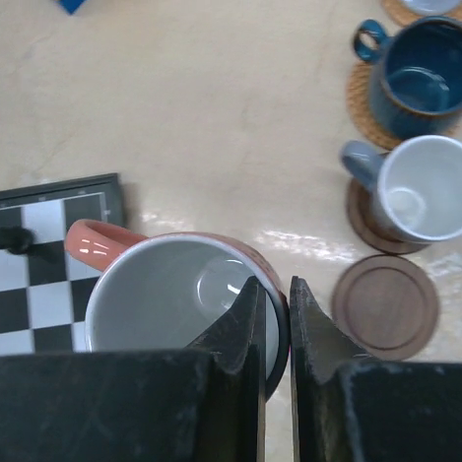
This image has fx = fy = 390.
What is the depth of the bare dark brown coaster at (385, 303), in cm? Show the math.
Physical size ≈ 9.0 cm
Edges: (343, 271), (431, 337)
Apparent size = sqrt((431 - 343)^2 + (337 - 271)^2) = 110 px
Depth = focal length * physical size / apparent size = 390 * 9.0 / 110 = 31.9 cm
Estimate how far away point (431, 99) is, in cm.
34.1
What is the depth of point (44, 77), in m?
0.367
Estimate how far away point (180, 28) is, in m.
0.367
